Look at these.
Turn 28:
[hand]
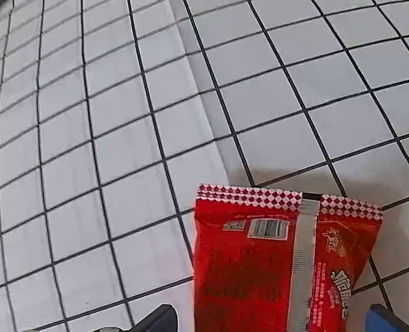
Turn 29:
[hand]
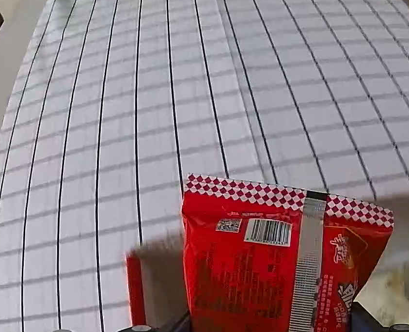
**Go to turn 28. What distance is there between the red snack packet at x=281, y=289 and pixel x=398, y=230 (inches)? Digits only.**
3.4

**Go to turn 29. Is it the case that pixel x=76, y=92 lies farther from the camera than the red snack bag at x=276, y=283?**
Yes.

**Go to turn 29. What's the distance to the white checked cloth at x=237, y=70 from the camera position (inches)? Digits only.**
18.3

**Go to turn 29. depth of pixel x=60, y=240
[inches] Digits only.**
14.3

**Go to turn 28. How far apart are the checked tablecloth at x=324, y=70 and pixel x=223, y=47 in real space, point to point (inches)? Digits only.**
3.0

